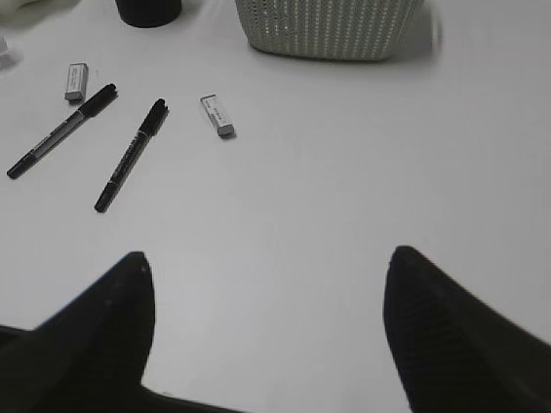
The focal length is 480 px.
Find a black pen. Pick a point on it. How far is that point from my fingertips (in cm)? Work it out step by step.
Where the fingertips would meet: at (271, 289), depth ~ 12.1 cm
Black pen: at (97, 103), depth ~ 48.1 cm
Forward = object depth - fingertip depth = 48.1 - 12.1 = 36.0 cm
Right of the fingertips ~ -17.8 cm
Down from the fingertips ~ -11.1 cm
Distance = sqrt(forward**2 + right**2 + down**2) = sqrt(36.0**2 + (-17.8)**2 + (-11.1)**2) = 41.7 cm
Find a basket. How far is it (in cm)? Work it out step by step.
Pixel: (318, 16)
Edge pixels: (239, 16), (414, 16)
Apparent size = 414 - 239 = 175 px
Actual size ~ 18.1 cm
Depth = focal length * actual size / apparent size = 480 * 18.1 / 175 = 49.6 cm
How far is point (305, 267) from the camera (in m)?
0.377
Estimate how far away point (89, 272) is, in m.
0.376
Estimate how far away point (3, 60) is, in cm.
53.5
